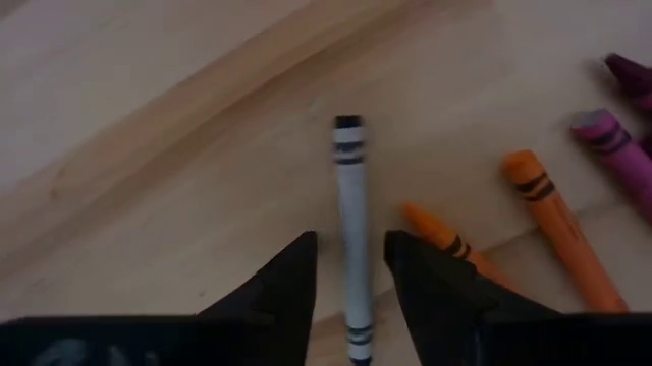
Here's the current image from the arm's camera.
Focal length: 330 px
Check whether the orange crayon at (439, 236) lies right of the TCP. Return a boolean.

True

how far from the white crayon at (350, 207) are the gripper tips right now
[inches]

0.7 inches.

